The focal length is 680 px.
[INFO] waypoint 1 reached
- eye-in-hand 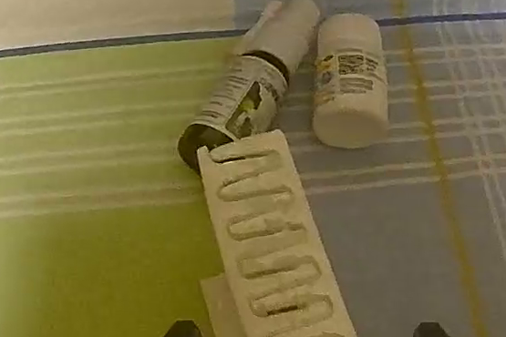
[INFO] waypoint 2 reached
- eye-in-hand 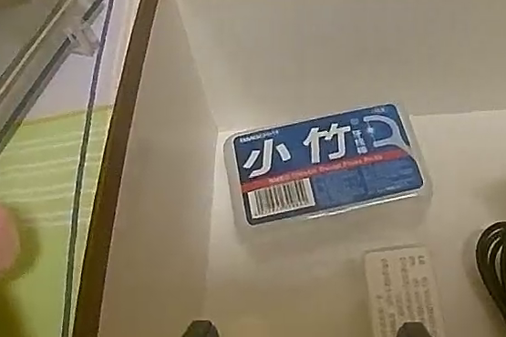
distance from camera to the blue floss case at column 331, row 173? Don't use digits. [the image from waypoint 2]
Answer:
Twenty-nine centimetres
